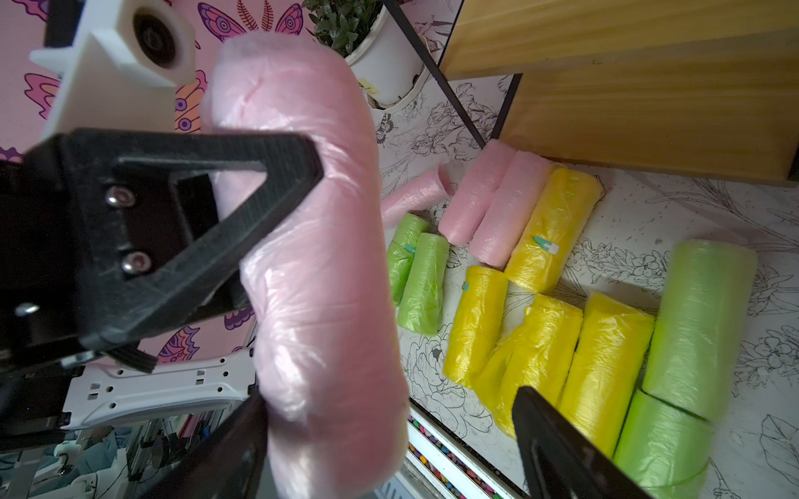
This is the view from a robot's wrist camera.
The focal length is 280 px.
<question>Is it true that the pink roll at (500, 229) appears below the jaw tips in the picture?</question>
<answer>No.</answer>
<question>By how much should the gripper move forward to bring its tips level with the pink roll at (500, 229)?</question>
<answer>It's 10.3 inches.</answer>
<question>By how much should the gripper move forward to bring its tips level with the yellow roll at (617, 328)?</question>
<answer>It's 5.5 inches.</answer>
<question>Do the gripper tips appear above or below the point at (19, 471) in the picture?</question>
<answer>The gripper tips appear above the point at (19, 471) in the picture.</answer>
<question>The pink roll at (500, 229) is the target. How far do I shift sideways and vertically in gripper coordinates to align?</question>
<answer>The alignment correction needed for the pink roll at (500, 229) in the gripper's frame is 5.3 inches right and 2.1 inches down.</answer>
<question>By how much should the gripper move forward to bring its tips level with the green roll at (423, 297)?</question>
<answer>It's 10.2 inches.</answer>
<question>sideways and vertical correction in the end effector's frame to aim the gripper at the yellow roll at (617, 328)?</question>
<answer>It's 8.1 inches right and 3.6 inches down.</answer>
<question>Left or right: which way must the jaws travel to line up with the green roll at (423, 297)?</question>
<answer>Should be right.</answer>
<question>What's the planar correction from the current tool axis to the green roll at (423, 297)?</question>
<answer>The gripper should go 1.6 inches right and 5.9 inches down.</answer>
